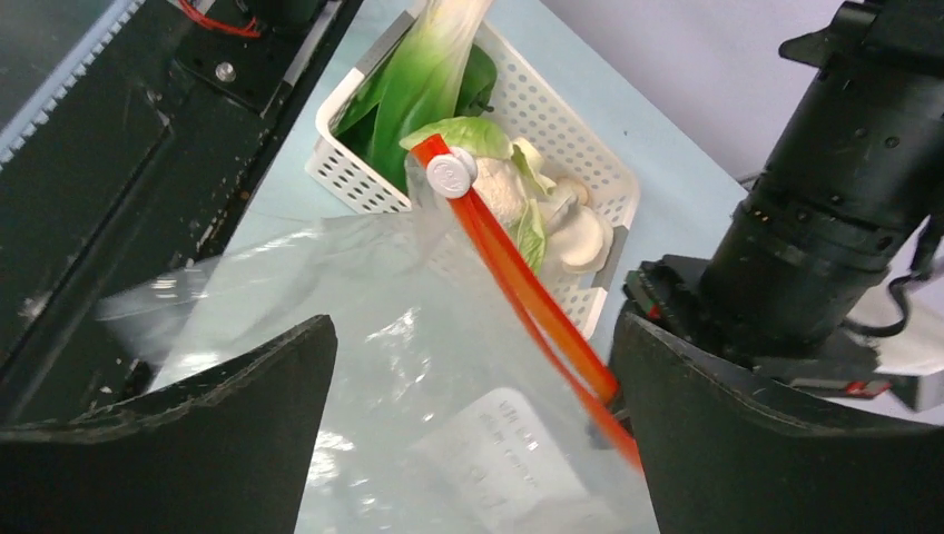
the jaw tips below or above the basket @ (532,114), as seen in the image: Below
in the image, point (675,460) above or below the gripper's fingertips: Below
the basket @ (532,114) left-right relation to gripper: Right
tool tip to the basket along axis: 0.361m
